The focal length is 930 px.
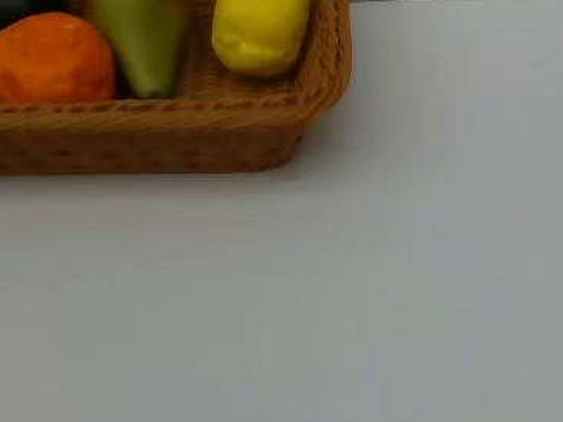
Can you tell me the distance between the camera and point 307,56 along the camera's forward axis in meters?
0.579

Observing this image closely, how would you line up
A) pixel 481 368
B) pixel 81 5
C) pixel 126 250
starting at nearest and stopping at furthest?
pixel 481 368
pixel 126 250
pixel 81 5

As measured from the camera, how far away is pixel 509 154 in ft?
1.844

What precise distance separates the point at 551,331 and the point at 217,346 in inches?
6.48

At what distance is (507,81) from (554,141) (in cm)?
6.2

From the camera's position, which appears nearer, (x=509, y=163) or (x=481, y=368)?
(x=481, y=368)

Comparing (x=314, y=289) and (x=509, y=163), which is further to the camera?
(x=509, y=163)

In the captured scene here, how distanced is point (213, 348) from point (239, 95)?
19.3 centimetres

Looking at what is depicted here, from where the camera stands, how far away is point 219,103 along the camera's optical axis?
497 millimetres

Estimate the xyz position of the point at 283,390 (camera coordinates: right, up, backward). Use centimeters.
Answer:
(0.1, -8.6, -44.6)

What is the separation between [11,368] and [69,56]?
0.612 feet

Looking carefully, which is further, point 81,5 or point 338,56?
point 81,5

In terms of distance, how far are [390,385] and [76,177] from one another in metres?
0.233

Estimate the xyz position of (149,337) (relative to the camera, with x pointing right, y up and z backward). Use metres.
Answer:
(-0.067, -0.064, -0.471)

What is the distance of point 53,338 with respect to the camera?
0.471 metres

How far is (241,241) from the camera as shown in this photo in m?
0.518

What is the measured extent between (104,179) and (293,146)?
0.117m

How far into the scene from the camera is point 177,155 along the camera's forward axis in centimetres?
53.6

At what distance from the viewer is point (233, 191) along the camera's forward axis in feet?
1.797

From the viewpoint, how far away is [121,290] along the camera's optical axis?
494mm

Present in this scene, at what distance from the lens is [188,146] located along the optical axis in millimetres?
527

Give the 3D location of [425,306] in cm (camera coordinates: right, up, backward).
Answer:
(7.4, -4.9, -48.1)

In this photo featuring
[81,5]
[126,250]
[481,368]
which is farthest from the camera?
[81,5]
